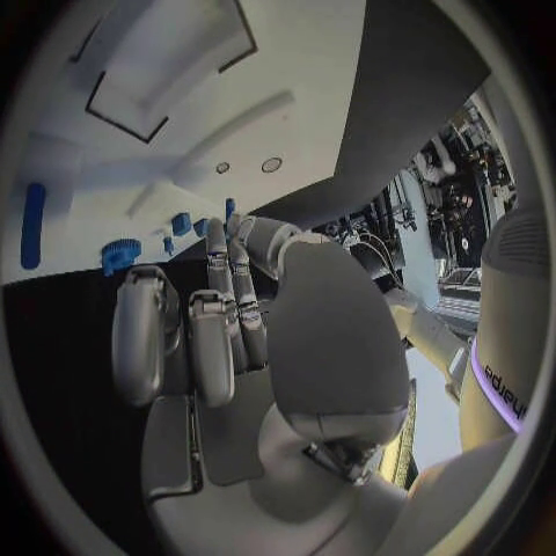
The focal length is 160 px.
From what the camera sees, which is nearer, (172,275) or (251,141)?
(251,141)

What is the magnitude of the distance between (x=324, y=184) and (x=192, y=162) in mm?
222

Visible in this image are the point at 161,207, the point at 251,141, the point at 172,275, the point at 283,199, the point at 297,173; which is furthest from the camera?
the point at 172,275

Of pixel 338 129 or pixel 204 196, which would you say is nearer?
pixel 338 129

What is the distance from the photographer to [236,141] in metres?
0.101

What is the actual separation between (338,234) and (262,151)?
4.747 ft

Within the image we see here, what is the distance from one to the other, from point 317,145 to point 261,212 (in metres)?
0.158

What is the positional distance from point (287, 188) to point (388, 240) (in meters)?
0.512

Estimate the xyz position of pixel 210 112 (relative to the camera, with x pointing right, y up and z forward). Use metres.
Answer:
(-0.041, 0.084, 0.073)

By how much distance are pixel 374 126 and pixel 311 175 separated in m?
0.102

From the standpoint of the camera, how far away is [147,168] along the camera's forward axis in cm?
8.6

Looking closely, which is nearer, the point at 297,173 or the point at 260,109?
the point at 260,109

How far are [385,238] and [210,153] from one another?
0.627 m

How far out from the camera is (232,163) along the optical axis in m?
0.123

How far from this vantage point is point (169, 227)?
0.179 metres

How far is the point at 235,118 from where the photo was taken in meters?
0.085

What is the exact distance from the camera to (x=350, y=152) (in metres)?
0.170

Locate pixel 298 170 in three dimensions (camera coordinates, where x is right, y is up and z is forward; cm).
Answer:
(3.1, 10.8, 17.9)

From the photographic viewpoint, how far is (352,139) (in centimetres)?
14.5

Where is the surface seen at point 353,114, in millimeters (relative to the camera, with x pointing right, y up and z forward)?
(76, 125, 106)

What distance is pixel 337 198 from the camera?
347 millimetres

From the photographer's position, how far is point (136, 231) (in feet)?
0.485

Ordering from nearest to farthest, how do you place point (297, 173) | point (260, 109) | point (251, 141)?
point (260, 109) → point (251, 141) → point (297, 173)
